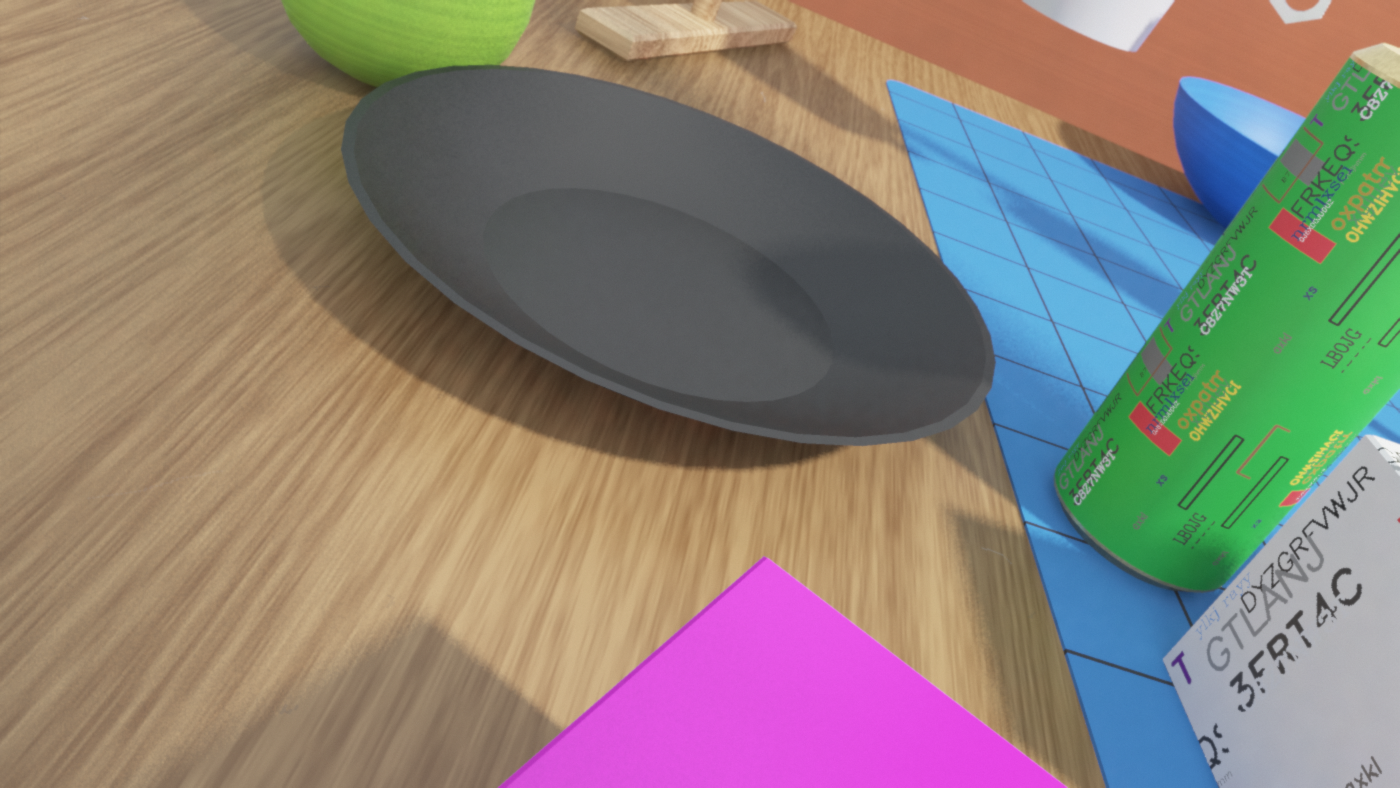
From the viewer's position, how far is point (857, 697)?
13.2 centimetres

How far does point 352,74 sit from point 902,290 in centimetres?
18.6

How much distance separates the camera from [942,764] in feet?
0.419

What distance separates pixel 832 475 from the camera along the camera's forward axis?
0.891 feet

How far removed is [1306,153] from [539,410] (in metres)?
0.182

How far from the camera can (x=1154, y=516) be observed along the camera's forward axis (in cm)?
27.1

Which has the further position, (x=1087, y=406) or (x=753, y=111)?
(x=753, y=111)

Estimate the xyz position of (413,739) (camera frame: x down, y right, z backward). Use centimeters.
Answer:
(5.4, -4.5, -16.9)

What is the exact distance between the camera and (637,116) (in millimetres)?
366

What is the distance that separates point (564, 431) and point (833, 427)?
63 mm

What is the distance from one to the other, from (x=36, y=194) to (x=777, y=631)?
209mm

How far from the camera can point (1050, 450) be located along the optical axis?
12.71 inches

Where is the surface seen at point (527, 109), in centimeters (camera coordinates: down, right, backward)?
(-9.1, -5.5, -34.2)

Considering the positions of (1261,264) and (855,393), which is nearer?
(1261,264)

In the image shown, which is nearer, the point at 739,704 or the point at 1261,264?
the point at 739,704

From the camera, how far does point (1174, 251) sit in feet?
1.781

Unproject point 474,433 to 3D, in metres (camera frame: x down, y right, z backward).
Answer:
(0.009, -0.049, -0.234)

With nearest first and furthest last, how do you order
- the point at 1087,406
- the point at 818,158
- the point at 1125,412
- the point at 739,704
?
1. the point at 739,704
2. the point at 1125,412
3. the point at 1087,406
4. the point at 818,158

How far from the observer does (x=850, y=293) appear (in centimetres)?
34.1

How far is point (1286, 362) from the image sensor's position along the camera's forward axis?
0.800 feet

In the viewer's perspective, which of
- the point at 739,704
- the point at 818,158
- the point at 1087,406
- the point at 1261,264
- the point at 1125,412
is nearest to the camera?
the point at 739,704

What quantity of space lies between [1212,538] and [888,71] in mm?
426

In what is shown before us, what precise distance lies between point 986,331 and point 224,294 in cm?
20.4
